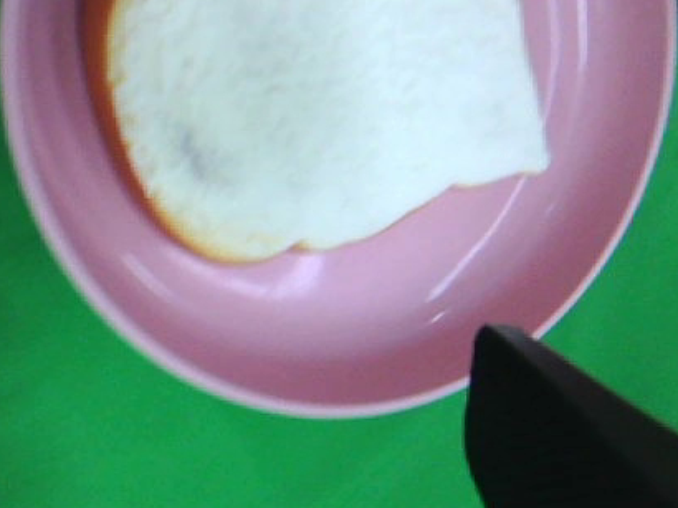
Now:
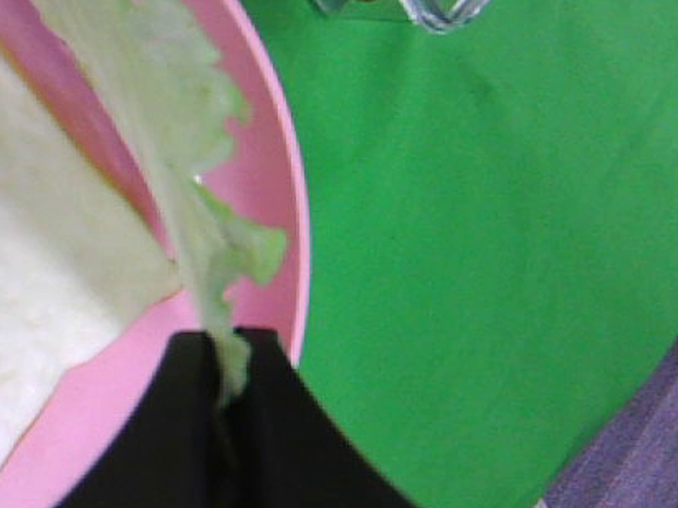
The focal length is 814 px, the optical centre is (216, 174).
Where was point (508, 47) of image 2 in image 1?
out of view
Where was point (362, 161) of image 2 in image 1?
[674, 165]
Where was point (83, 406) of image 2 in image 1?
[423, 232]
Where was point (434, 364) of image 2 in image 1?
[656, 361]
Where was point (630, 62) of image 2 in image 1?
out of view
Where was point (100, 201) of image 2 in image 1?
[520, 80]
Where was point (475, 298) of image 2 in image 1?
out of view
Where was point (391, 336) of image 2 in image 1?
[635, 317]
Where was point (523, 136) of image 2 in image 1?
out of view
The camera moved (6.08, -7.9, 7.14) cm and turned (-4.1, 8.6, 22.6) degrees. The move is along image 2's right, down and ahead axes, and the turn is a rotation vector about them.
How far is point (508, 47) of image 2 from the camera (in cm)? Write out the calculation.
In image 1: out of view, so can't triangulate
Depth by eye ≈ 29.3 cm
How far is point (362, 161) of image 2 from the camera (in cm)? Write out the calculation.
In image 1: (674, 165)
Lens distortion: small
Corrected for the turn = (674, 165) rotated by (4.1, -8.6, -22.6) degrees = (485, -32)
Shift in y = -32 − 161 = -193 px
Pixels from centre = -32 − 174 = -206 px
Depth = (focal length × move down − pixels from centre × move ahead) / shift = (814 × (-7.9) − (-206) × 7.14) / (-193) = (-6430.6 − (-1470.84)) / (-193) = -4959.76 / (-193) = 25.7 cm
